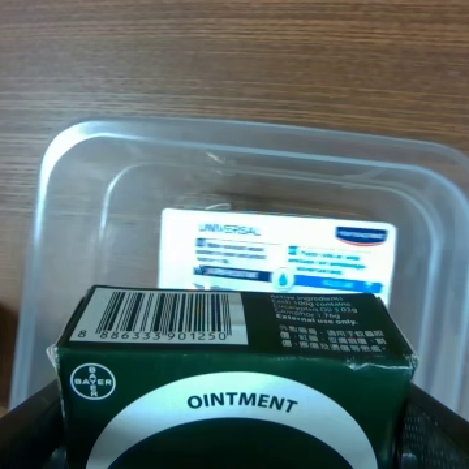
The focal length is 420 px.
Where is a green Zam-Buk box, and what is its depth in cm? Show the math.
Position in the image: (215, 378)
Opposite edges: (59, 377), (409, 377)
Size in pixels = 409 - 59 = 350 px
True size ≈ 5.9 cm
Distance = focal length · true size / size in pixels = 420 · 5.9 / 350 = 7.1 cm
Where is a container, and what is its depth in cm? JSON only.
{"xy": [253, 160], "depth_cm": 21.9}
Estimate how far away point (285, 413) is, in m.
0.073
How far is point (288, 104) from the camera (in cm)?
21.5
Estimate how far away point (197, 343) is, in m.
0.072
